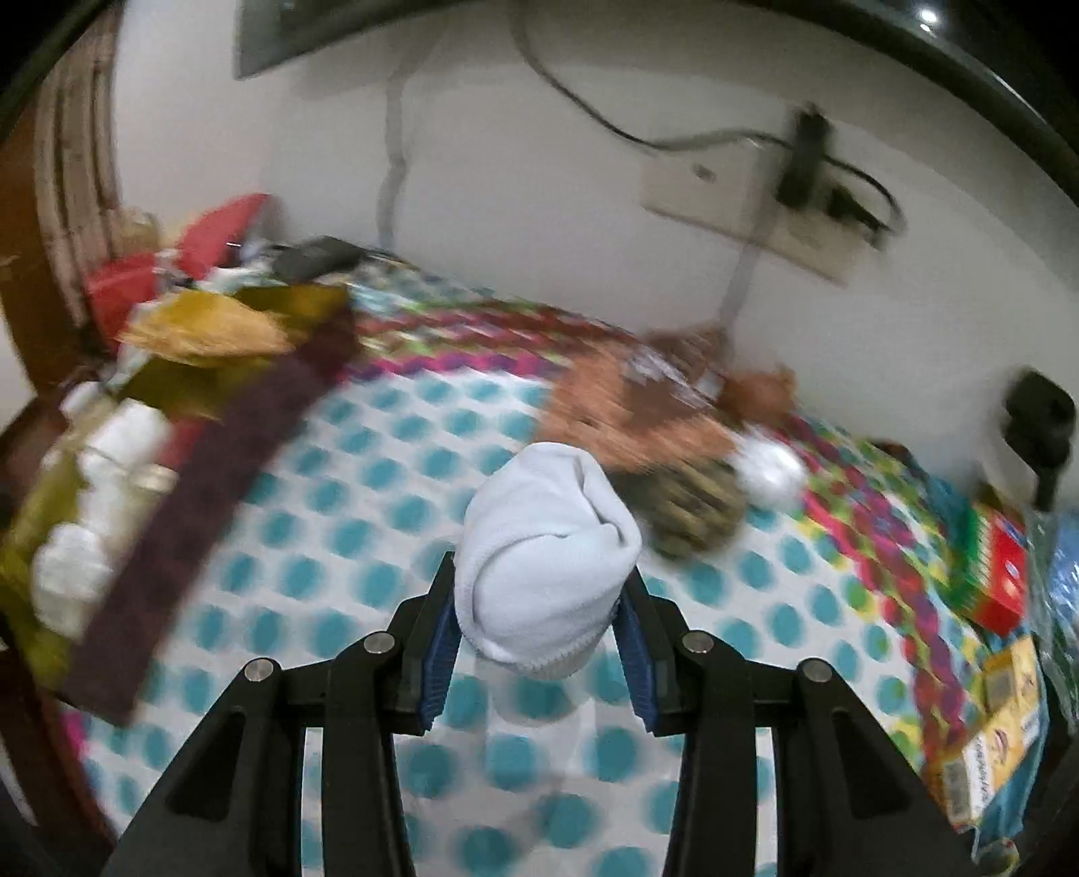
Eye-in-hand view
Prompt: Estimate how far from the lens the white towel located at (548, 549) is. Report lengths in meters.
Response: Looks like 0.093 m.

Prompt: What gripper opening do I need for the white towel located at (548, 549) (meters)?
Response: Just about 0.044 m.

